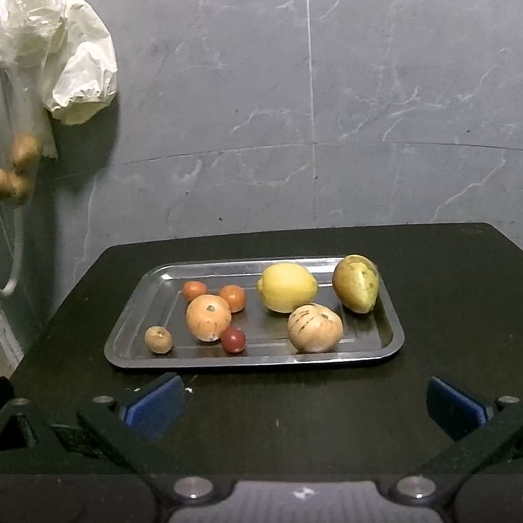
**Drawing a vertical line through the small brown fruit at [159, 339], how many of the greenish pear and the small brown fruit at [159, 339] lie strictly to its right in the picture: one or none?**
one

**If this photo were printed across a two-page spread, which page would the steel tray at [133, 334] be on, left or right?**
left

**If this image were split down the middle into two tiles, which tile would lack the greenish pear, left or right?**
left

**Would a hand coming straight in from the right edge of the frame pass the yellow lemon's horizontal position before reaching the small brown fruit at [159, 339]'s?**
yes

**Is the horizontal gap from the pale bag at [66, 58] to the right edge bigger than half the image width?**
yes

